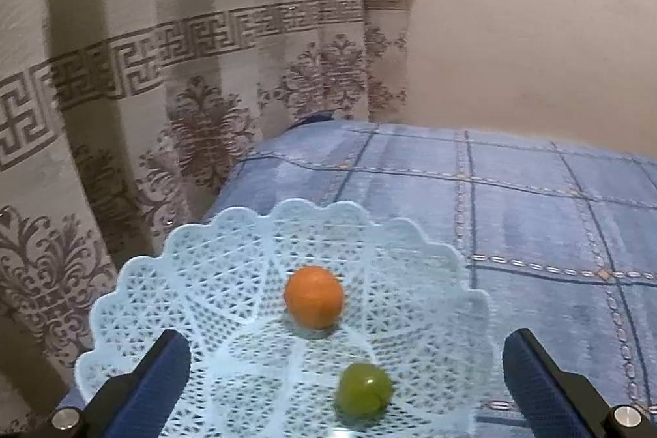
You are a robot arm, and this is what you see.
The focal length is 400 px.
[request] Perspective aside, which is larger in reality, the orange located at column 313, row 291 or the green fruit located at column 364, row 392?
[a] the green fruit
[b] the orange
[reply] b
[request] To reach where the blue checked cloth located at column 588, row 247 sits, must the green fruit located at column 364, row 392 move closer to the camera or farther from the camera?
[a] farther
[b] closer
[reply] a
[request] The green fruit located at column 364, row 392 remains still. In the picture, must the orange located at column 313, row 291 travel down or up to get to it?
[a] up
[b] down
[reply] b
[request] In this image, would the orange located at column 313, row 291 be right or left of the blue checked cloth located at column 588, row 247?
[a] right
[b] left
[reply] b
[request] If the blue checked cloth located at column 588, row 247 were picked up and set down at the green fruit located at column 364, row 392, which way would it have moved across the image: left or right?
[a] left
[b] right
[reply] a
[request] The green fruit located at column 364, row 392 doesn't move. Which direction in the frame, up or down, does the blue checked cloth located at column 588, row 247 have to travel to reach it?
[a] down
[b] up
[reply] a
